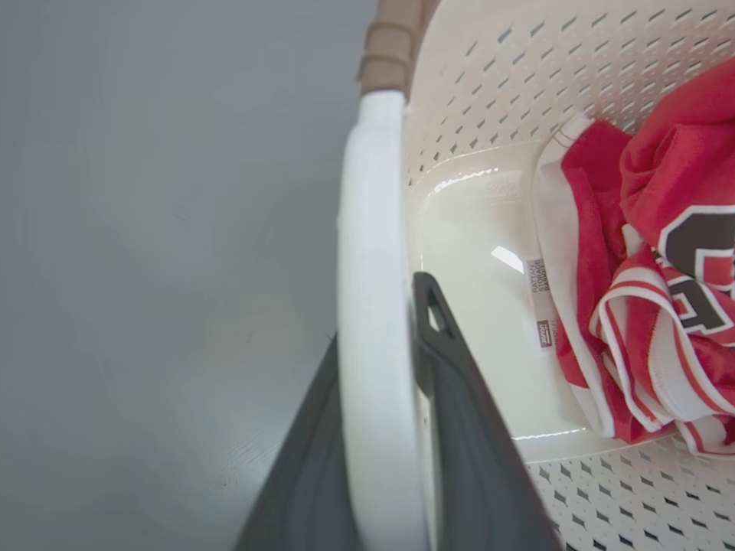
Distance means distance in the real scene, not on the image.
| measured distance the spot at x=654, y=178 to the spot at x=701, y=383 | 8.0 cm |
| the spot at x=701, y=383 depth from viewpoint | 13.2 cm |
| proximity winner the spot at x=700, y=197 vs the spot at x=621, y=329 | The spot at x=700, y=197 |
| Euclidean the spot at x=700, y=197–the spot at x=621, y=329 | 6.0 cm |
